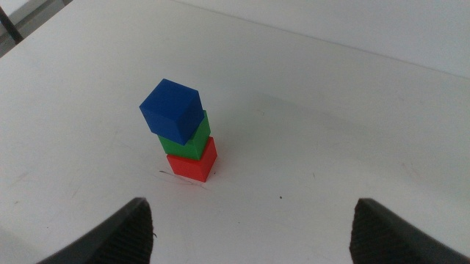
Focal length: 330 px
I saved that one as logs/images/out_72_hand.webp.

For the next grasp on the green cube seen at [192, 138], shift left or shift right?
Left
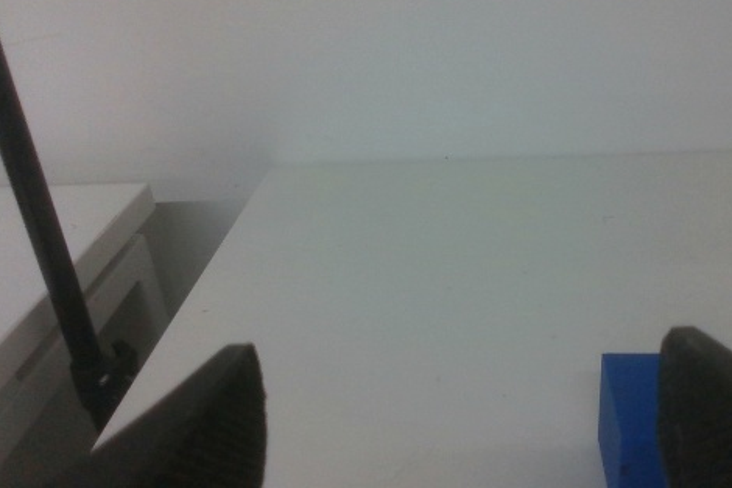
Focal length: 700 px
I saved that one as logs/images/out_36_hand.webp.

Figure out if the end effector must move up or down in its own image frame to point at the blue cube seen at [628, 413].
Down
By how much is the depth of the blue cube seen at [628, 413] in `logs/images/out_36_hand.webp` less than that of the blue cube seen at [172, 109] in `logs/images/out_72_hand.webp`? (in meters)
0.10 m
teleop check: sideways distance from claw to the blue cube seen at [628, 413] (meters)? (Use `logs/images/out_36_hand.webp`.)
0.07 m right
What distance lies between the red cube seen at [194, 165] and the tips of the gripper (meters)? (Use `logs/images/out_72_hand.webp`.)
Approx. 0.33 m
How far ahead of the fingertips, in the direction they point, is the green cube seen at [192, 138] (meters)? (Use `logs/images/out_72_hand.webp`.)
Approx. 0.28 m
